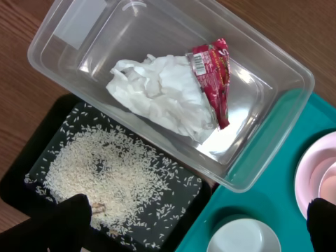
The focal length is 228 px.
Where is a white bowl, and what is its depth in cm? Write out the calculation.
Position in the image: (245, 238)
Opposite edges: (213, 235), (276, 235)
Apparent size = 276 − 213 = 63 px
Physical size ≈ 10.7 cm
Distance from the camera = focal length × physical size / apparent size = 228 × 10.7 / 63 = 38.7 cm
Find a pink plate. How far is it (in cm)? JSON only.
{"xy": [311, 168], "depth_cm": 39.8}
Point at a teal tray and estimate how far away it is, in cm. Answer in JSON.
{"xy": [269, 189], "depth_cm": 40.1}
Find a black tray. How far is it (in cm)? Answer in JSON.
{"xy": [17, 185], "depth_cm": 35.6}
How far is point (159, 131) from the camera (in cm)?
36.7
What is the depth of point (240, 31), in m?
0.293
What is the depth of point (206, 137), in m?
0.363
